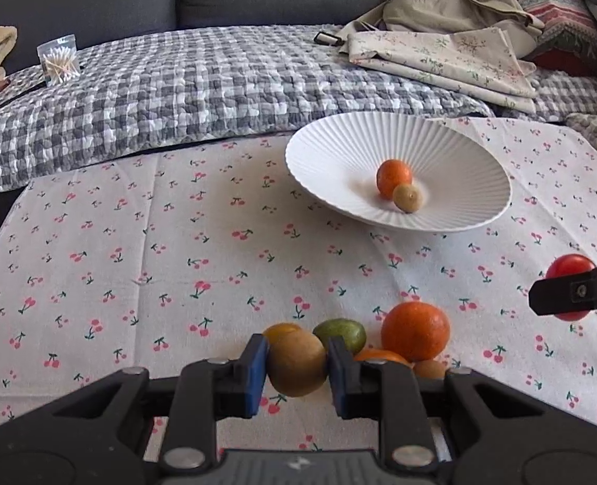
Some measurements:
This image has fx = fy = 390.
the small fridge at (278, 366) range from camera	no small fridge visible
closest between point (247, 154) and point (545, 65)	point (247, 154)
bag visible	yep
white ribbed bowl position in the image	(460, 173)
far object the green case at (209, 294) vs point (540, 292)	not found
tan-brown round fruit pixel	(298, 367)
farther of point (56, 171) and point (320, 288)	point (56, 171)
